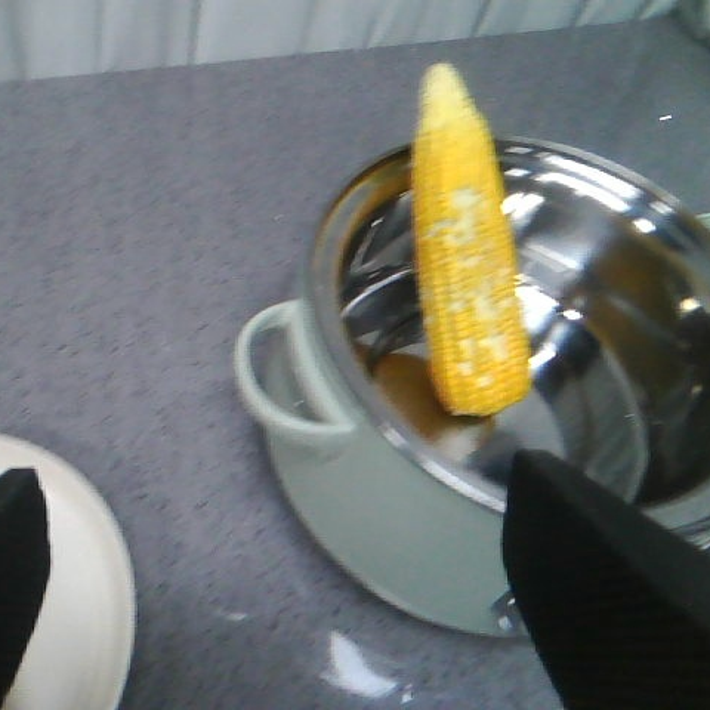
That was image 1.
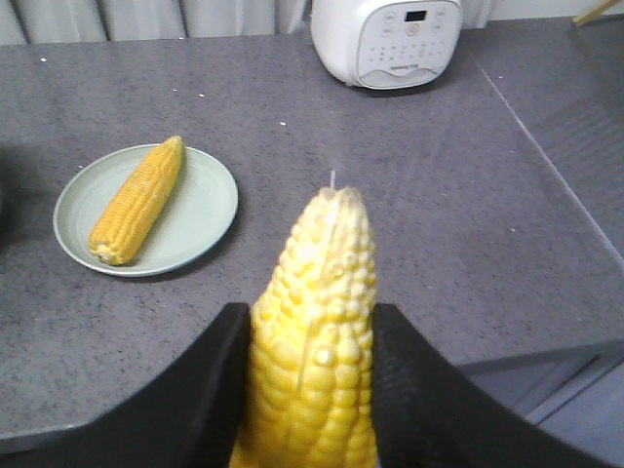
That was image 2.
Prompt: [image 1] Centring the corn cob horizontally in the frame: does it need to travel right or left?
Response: Left

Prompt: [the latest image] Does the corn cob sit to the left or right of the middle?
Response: Left

